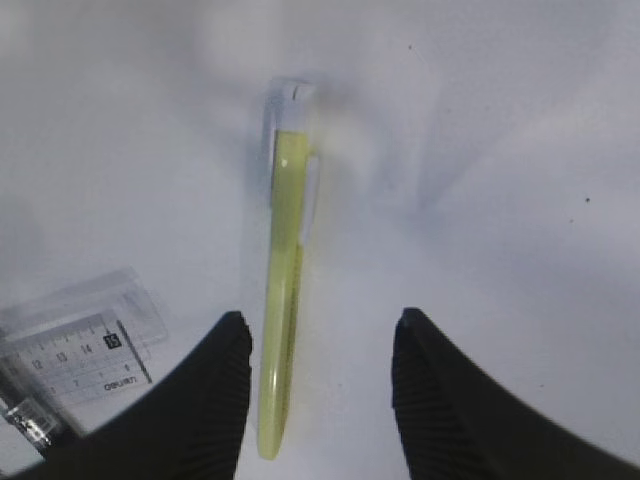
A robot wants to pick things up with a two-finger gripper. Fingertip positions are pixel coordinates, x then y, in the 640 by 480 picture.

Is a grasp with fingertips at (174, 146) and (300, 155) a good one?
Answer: No

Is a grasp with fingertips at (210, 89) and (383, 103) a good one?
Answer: No

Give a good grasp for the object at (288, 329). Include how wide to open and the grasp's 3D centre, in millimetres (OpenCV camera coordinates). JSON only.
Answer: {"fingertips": [[235, 276], [333, 287]], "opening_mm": 32, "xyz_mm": [-12, 20, 160]}

